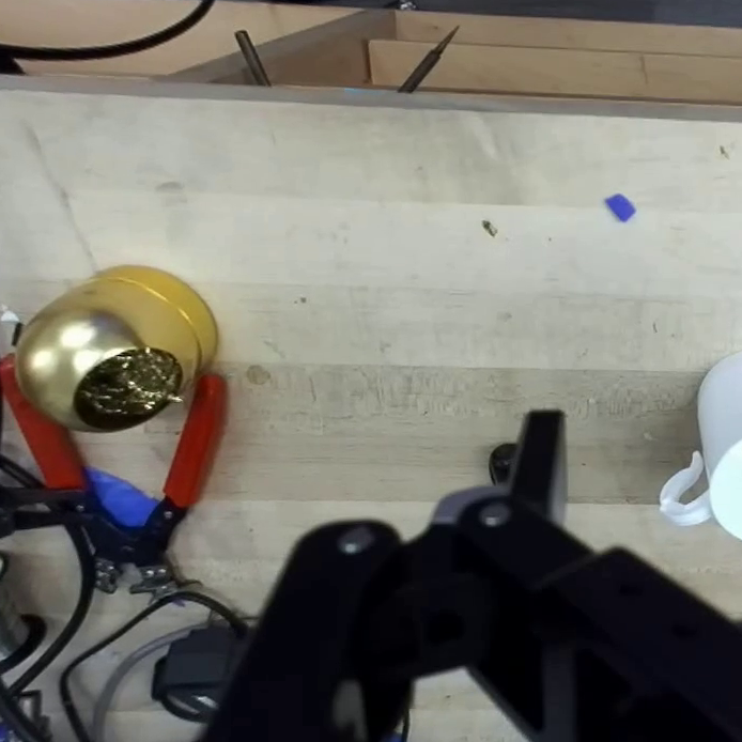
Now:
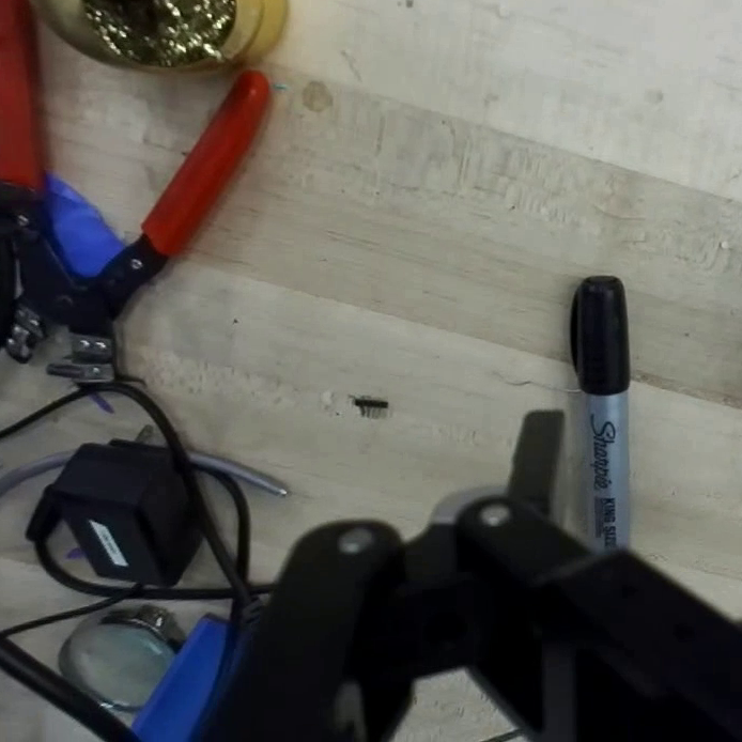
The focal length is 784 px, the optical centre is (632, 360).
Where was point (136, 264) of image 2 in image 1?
[168, 515]
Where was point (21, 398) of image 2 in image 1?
[118, 609]
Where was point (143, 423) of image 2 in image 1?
[207, 610]
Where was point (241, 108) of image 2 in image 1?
[206, 400]
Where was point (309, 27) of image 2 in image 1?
[236, 332]
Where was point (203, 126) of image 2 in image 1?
[185, 413]
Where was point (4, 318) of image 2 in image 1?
[89, 568]
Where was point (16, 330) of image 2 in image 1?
[100, 575]
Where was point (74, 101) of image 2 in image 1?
hidden
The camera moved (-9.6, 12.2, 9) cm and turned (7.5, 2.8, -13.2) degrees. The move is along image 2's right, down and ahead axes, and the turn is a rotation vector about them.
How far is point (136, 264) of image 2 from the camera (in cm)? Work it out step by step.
Match in image 1: (168, 515)
Lens distortion: small
With the camera's turn undone = (168, 515) rotated by (-7.5, -2.8, 13.2) degrees = (65, 508)
Disparity in y = 508 - 264 = 244 px
Pixels from centre = 508 - 360 = 148 px
Depth = (focal length * move down - pixels from centre * move ahead) / disparity = (784 * 12.2 - 148 * 9) / 244 = (9564.8 - 1332) / 244 = 8232.8 / 244 = 33.7 cm
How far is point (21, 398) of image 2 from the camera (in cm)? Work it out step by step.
Match in image 1: (118, 609)
Lens distortion: small
With the camera's turn undone = (118, 609) rotated by (-7.5, -2.8, 13.2) degrees = (-22, 596)
Disparity in y = 596 - 398 = 198 px
Pixels from centre = 596 - 360 = 236 px
Depth = (focal length * move down - pixels from centre * move ahead) / disparity = (784 * 12.2 - 236 * 9) / 198 = (9564.8 - 2124) / 198 = 7440.8 / 198 = 37.6 cm
